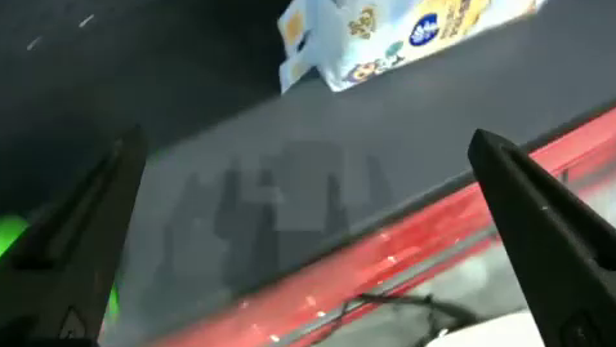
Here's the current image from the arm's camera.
Can you tell how far the surface at [196, 138] is from the camera?
a: 74 cm
b: 34 cm
-> b
How far away from the viewer does the surface at [233, 305] sit?
a: 54 cm
b: 30 cm
-> b
How far off is the surface at [233, 305] from the surface at [173, 159]?
a: 7 cm
b: 12 cm
-> b
Depth reading at the surface at [217, 287]?
a: 14 cm
b: 30 cm
c: 64 cm
-> b
Let me know the depth of the surface at [463, 186].
a: 32 cm
b: 121 cm
c: 62 cm
d: 17 cm
-> a
Find out if the surface at [173, 159] is farther than 70 cm from the camera
a: No
b: Yes
-> a
